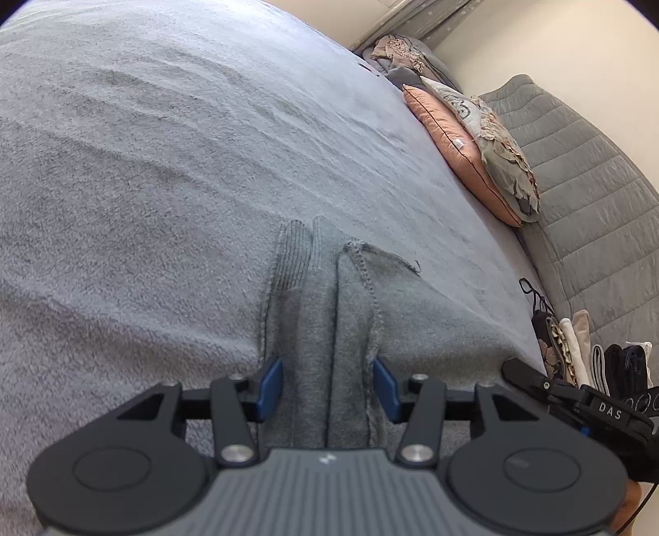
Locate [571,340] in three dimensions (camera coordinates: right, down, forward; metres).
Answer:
(0.542, 0.112, 0.521)

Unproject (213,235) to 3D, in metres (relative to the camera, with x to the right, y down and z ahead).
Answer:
(-0.075, -0.036, 0.191)

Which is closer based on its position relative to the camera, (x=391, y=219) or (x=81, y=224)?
(x=81, y=224)

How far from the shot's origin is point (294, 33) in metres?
0.733

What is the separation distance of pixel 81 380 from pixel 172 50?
0.395 metres

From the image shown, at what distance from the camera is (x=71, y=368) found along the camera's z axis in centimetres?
10.0

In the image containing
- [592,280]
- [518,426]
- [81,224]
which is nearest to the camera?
[518,426]

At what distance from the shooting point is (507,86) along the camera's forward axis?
4.056ft

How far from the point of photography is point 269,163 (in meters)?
0.273

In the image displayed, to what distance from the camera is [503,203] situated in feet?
2.849

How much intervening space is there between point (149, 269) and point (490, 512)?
180 mm

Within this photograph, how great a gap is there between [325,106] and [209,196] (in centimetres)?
35.0

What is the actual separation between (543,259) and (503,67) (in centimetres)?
151.1

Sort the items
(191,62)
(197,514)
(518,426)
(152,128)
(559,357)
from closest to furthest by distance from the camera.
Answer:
(197,514)
(518,426)
(152,128)
(191,62)
(559,357)

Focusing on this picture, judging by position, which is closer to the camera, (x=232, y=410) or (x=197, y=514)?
(x=197, y=514)

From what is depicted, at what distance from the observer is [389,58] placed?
161.2 cm

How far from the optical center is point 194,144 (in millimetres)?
220

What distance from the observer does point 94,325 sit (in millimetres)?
117

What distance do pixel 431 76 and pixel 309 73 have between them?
1.488 m

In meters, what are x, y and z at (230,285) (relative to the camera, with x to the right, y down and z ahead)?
(-0.060, -0.003, 0.182)

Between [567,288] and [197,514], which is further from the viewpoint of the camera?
[567,288]

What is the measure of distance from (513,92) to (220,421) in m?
1.902

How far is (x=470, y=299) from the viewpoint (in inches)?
16.45
